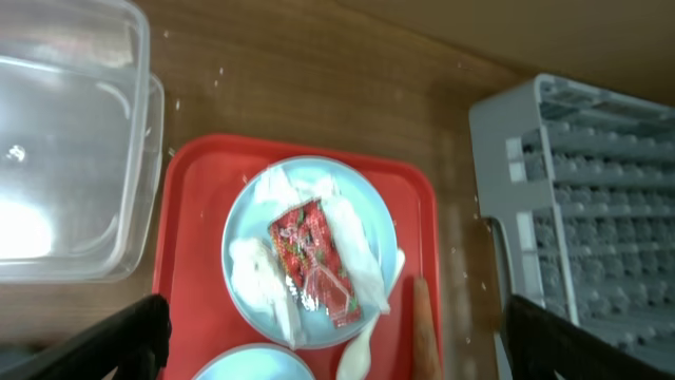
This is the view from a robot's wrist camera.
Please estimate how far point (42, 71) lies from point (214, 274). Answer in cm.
22.4 cm
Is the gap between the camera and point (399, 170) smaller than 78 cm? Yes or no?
yes
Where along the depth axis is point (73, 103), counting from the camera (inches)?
11.4 in
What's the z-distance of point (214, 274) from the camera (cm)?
31.5 cm
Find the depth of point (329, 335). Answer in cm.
33.7 cm
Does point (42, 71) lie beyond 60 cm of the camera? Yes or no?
no
